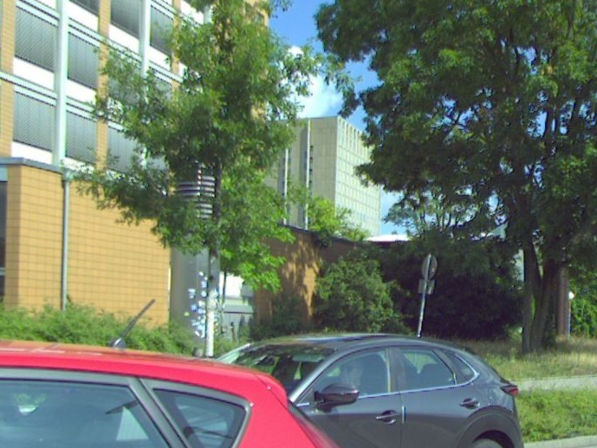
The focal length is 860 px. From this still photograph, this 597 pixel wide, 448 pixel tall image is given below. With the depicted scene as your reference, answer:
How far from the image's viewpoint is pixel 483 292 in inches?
1576

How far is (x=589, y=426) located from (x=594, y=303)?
54.3 metres

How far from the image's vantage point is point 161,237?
8.99 metres

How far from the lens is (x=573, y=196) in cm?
2941

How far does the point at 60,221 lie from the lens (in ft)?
74.8

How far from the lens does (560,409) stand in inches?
529

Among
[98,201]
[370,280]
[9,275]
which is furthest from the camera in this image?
[370,280]

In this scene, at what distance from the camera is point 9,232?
2155cm

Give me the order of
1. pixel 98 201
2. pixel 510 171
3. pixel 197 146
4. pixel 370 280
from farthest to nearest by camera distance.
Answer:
pixel 370 280, pixel 510 171, pixel 197 146, pixel 98 201

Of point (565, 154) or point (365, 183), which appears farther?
point (365, 183)

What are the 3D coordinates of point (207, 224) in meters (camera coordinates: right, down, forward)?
(-0.96, 0.01, 9.21)

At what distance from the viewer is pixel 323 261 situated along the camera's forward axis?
36.9m

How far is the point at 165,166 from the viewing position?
9.33 m

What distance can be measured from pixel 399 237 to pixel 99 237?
845 inches

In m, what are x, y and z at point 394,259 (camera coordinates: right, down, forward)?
(4.49, 1.60, 39.94)

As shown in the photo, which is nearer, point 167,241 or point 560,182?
point 167,241

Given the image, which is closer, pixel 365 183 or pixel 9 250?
pixel 9 250

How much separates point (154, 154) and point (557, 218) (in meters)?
20.7

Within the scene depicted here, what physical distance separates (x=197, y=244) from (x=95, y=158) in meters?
1.35

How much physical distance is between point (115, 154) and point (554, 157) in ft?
60.9

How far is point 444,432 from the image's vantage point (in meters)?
6.57

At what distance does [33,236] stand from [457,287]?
22.8m

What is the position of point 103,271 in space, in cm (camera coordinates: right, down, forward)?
(-544, 131, 2427)
